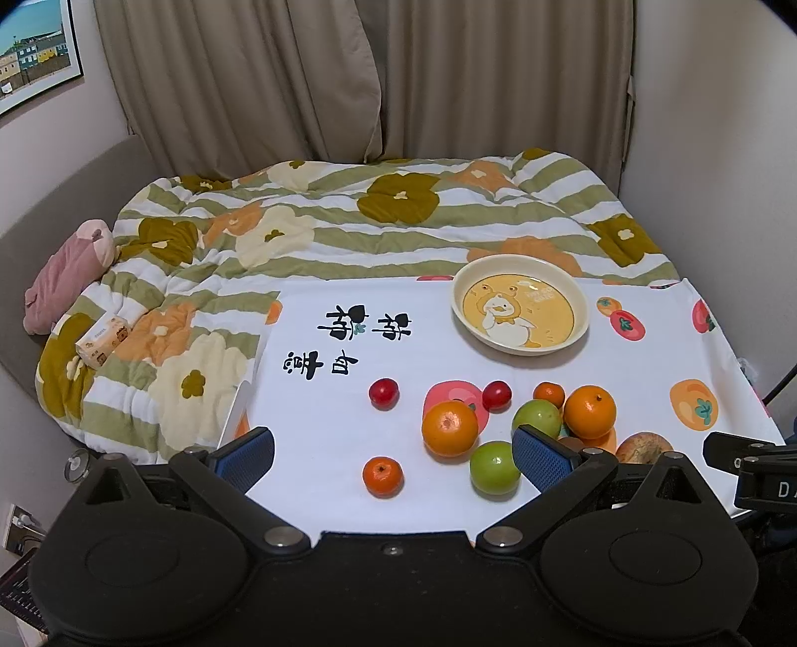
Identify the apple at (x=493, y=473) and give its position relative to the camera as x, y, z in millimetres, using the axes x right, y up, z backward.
(92, -117, -319)

